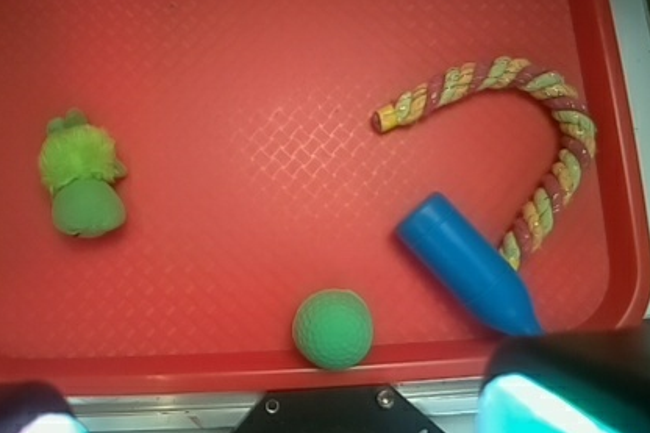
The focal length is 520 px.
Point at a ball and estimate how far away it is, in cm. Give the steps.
Position in the image: (333, 329)
Edge pixels: (292, 329), (372, 329)
Span in the image = 372 - 292 = 80 px
Physical span ≈ 4.0 cm
Distance = focal length * physical span / span in the image = 520 * 4.0 / 80 = 26.0 cm
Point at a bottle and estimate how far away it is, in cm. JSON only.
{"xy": [463, 263], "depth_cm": 26.1}
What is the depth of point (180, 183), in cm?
29.9
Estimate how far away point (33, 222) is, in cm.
29.5
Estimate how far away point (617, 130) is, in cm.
28.6
